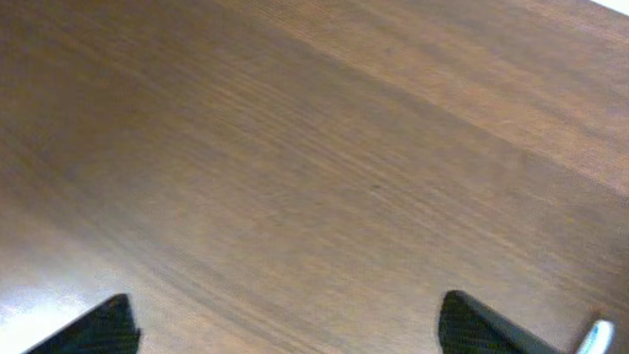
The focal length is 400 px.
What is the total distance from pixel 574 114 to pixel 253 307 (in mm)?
343

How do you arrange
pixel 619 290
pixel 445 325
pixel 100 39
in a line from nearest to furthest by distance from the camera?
pixel 445 325
pixel 619 290
pixel 100 39

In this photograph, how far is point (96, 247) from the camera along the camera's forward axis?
1.270 ft

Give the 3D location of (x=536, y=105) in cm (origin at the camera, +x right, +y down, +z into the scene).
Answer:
(20.2, -6.6, 37.3)

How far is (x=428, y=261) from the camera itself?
369 millimetres

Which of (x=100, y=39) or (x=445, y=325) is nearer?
(x=445, y=325)

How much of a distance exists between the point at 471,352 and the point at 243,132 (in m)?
0.33

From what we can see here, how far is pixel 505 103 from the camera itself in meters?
0.38

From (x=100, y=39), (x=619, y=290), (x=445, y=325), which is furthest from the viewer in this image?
(x=100, y=39)

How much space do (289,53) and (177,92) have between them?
0.12 metres

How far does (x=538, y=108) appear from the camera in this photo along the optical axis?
373 millimetres

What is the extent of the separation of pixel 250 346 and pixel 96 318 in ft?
1.06

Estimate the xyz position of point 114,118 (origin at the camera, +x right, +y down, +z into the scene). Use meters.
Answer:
(-0.204, -0.060, 0.395)

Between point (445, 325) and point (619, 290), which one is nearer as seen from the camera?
point (445, 325)

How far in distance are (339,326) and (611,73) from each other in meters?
0.34

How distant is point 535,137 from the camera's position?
371 millimetres

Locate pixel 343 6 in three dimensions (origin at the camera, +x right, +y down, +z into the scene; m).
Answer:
(0.028, -0.166, 0.389)

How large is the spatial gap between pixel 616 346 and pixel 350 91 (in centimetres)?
32.0

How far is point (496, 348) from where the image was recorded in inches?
2.88

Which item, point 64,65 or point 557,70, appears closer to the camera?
point 557,70

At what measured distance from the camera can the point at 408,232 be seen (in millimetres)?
372

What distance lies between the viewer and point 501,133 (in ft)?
1.22

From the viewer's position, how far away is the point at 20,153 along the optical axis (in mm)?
398
